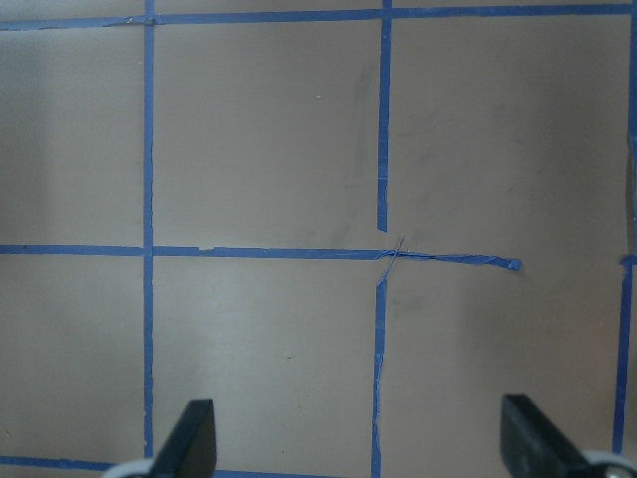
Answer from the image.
Where along the depth axis is the point at (20, 296), counting from the camera?
[1] 100.6 centimeters
[2] 49.7 centimeters
[3] 70.7 centimeters
Answer:
2
The point at (163, 250) — depth?
[1] 93.5 centimeters
[2] 48.2 centimeters
Answer:
2
What is the Euclidean distance between the point at (288, 454) and the point at (64, 86)?
[1] 45.1 centimeters
[2] 24.1 centimeters
Answer:
1
